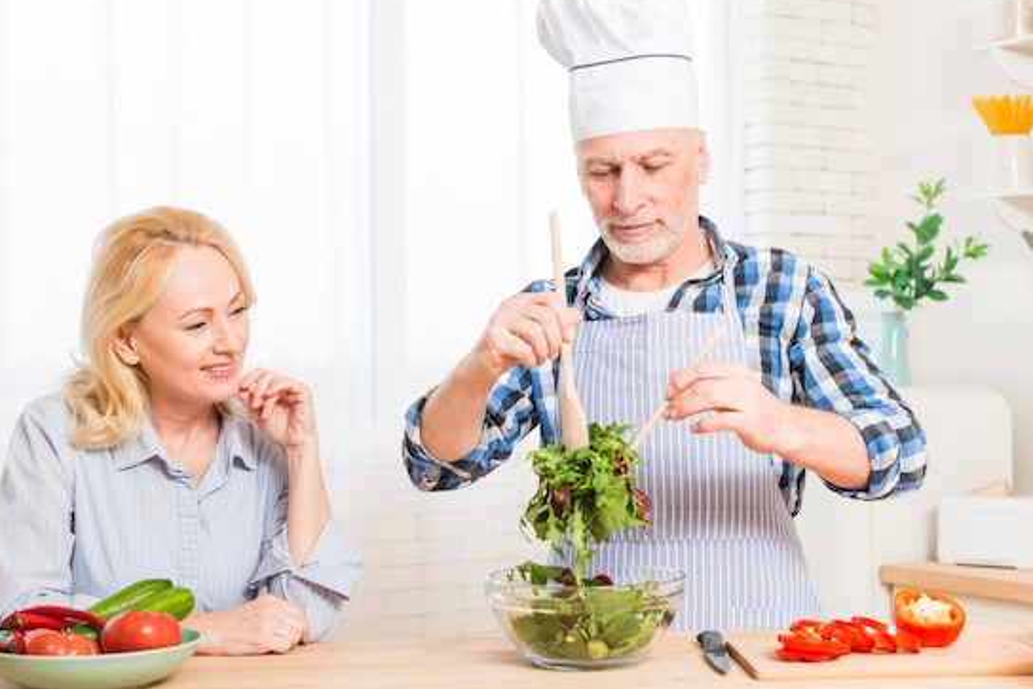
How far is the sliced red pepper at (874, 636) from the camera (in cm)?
218.6
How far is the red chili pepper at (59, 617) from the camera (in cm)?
208.8
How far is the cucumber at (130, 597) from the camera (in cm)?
227.1
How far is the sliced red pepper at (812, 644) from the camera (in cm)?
210.9
